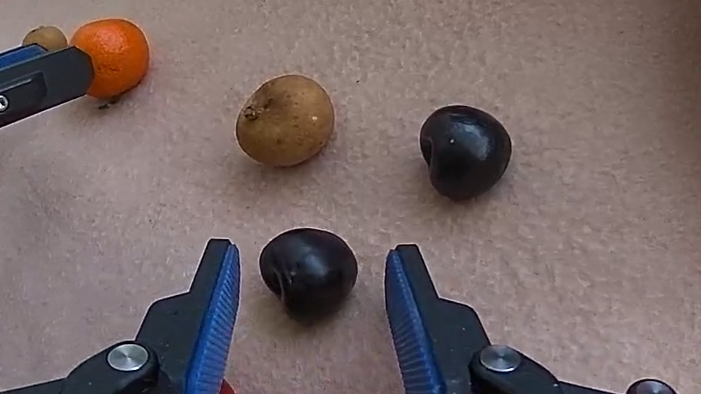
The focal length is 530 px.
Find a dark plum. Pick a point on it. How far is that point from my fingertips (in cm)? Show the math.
Where the fingertips would meet: at (310, 269), depth ≈ 12.9 cm
Dark plum: at (467, 149), depth ≈ 12.9 cm
Ahead = object depth - fingertip depth = 12.9 - 12.9 = 0.0 cm
Right of the fingertips ≈ 4.0 cm
Down from the fingertips ≈ -3.0 cm
Total distance = √(ahead² + right² + down²) = √(0.0² + 4.0² + (-3.0)²) = 5.0 cm
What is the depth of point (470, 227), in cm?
13.3
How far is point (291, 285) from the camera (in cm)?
12.3
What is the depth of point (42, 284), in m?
0.172
